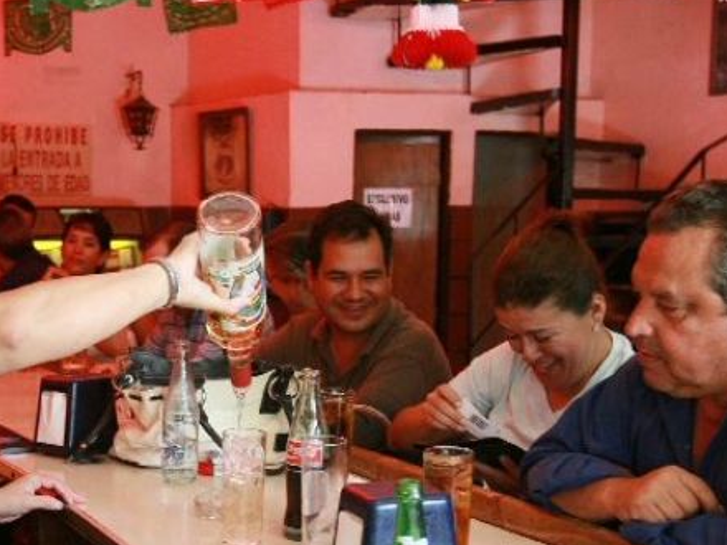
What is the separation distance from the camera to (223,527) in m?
2.30

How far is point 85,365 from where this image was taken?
3234mm

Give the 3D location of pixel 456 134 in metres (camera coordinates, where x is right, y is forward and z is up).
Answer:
(0.61, 8.02, 0.91)

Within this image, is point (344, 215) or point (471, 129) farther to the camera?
point (471, 129)

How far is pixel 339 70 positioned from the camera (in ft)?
25.3

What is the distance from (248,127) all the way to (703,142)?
2901 mm

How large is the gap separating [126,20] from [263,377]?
20.1ft

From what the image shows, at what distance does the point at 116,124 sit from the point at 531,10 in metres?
2.98

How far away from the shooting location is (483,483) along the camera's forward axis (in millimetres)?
2650

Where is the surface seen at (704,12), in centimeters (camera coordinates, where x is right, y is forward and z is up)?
(215, 781, 164)

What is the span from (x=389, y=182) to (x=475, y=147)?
70 cm

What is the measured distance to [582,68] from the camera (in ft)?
28.2

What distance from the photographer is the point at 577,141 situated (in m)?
7.77

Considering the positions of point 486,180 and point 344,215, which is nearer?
point 344,215

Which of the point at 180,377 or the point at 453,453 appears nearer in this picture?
the point at 453,453

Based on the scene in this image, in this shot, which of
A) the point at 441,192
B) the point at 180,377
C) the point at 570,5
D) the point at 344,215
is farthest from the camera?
the point at 441,192

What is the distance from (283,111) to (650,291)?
221 inches

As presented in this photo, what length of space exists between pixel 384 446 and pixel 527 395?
1.46 ft

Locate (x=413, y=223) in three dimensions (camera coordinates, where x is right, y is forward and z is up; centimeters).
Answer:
(33, 790, 32)

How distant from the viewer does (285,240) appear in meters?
3.98

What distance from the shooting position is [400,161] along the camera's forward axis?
788 centimetres

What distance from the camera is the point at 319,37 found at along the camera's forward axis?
7627 millimetres

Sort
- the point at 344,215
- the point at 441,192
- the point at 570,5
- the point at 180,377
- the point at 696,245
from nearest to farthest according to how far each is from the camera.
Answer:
the point at 696,245
the point at 180,377
the point at 344,215
the point at 570,5
the point at 441,192
